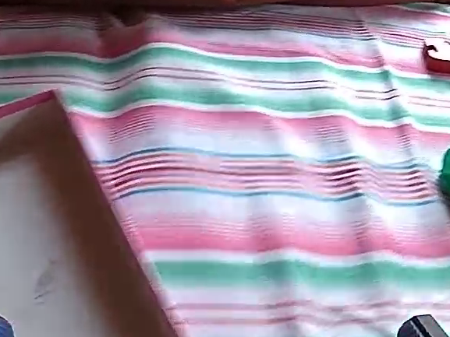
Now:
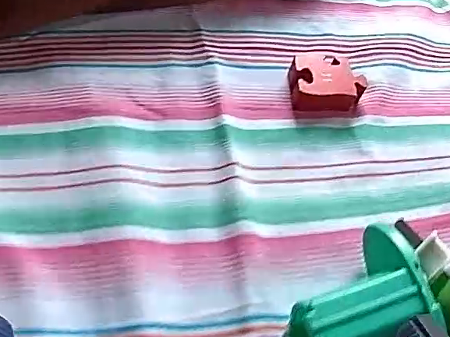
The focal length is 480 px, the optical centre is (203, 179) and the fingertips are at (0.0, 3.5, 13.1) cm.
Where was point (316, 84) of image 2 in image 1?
[440, 53]
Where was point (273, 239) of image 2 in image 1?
[423, 131]
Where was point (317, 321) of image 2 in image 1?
out of view
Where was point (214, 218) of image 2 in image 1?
[388, 115]
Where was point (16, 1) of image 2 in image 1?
out of view
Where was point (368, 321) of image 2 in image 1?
out of view
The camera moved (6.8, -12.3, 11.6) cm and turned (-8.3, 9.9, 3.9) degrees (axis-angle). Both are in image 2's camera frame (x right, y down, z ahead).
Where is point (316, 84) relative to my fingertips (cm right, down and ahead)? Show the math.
Same point in image 1: (440, 53)
Lens distortion: too large to triangulate
Depth by eye ≈ 26.9 cm
Right of the camera ≈ 6.6 cm
Down from the camera ≈ -5.5 cm
From the fingertips = (right, down, depth) - fingertips = (6.6, -5.5, 26.9) - (0.0, 3.5, 13.1) = (6.6, -9.0, 13.8) cm
If I closed now, would that point be between the fingertips? no
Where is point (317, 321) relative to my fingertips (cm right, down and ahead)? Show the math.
Same point in image 1: out of view, so can't triangulate
Depth by eye ≈ 17.6 cm
Right of the camera ≈ 4.4 cm
Down from the camera ≈ 5.5 cm
From the fingertips = (right, down, depth) - fingertips = (4.4, 5.5, 17.6) - (0.0, 3.5, 13.1) = (4.4, 2.0, 4.5) cm
If I closed now, would that point be between the fingertips? no
